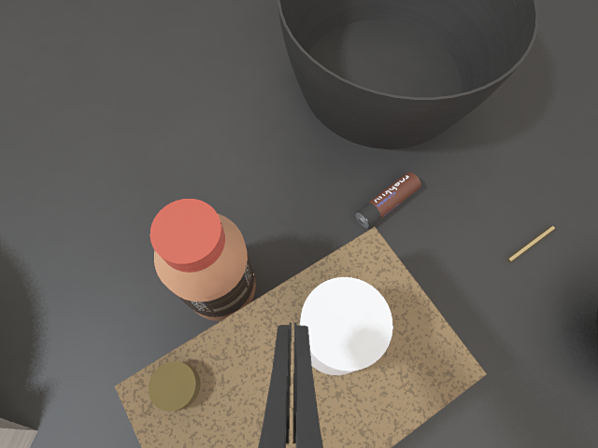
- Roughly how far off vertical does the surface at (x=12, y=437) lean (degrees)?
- About 28 degrees
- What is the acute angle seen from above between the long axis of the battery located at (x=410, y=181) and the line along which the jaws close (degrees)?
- About 40 degrees
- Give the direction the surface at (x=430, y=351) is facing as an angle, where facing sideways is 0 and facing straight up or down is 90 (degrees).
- About 90 degrees
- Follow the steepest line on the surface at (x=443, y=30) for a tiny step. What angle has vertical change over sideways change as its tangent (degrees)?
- About 73 degrees
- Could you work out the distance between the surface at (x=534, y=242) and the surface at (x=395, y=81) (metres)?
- About 0.161 metres
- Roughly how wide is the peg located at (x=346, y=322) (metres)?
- About 0.033 metres
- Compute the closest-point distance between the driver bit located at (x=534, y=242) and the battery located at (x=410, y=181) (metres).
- About 0.074 metres
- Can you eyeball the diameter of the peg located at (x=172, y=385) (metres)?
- About 0.019 metres
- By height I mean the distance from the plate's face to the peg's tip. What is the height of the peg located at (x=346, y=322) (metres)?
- About 0.039 metres
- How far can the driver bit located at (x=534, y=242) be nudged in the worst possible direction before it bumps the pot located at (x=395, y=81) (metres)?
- About 0.096 metres
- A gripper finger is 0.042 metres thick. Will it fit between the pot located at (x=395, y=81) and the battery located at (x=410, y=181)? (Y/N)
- N
